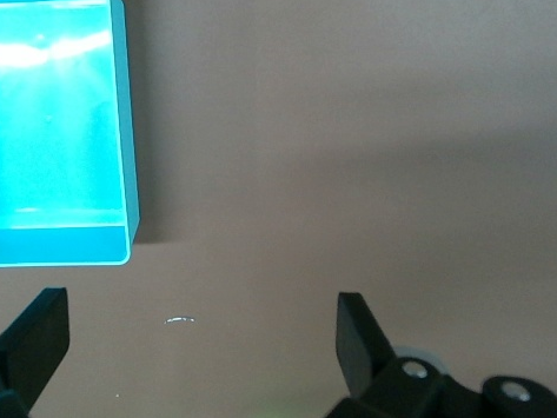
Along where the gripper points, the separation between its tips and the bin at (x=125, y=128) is 0.41 meters.
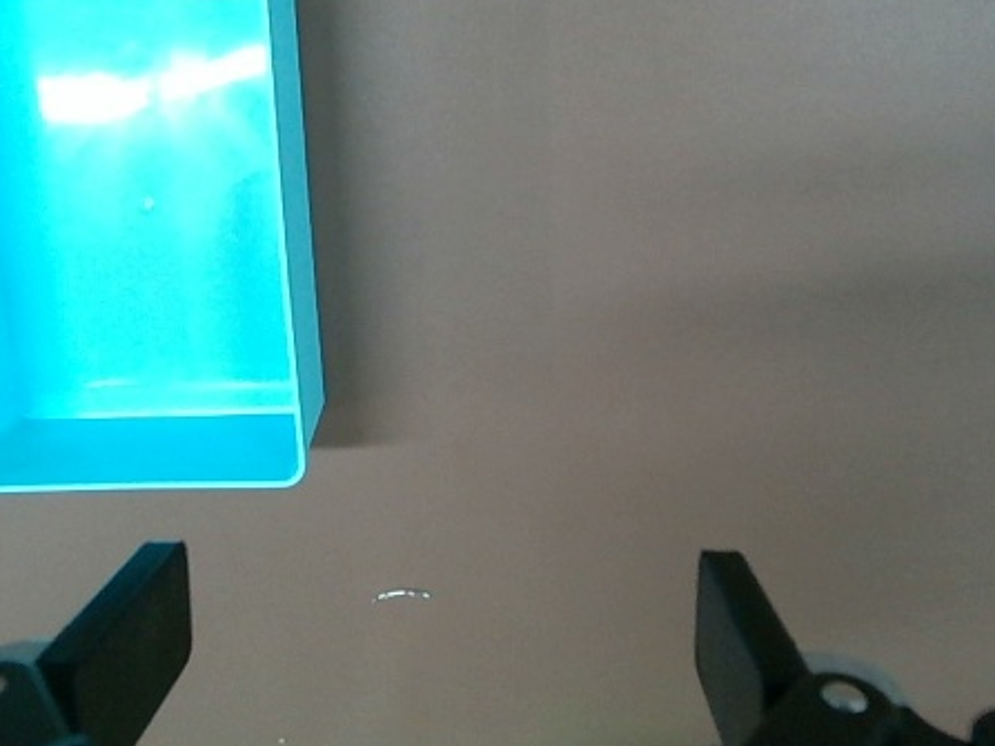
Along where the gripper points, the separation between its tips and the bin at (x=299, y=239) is 0.39 meters.
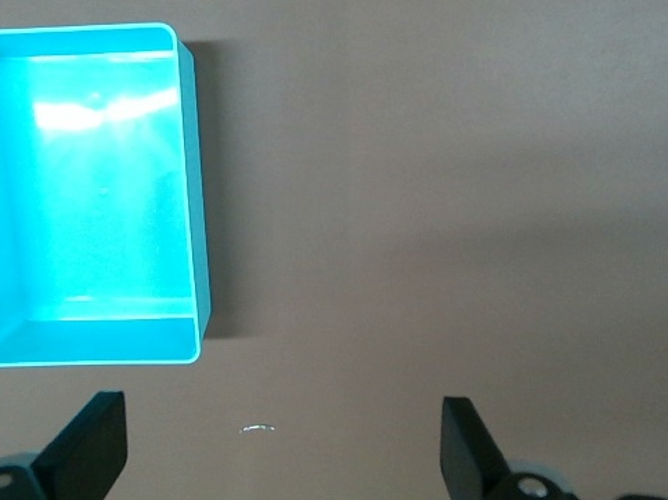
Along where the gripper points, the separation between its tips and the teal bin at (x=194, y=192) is 0.40 meters.
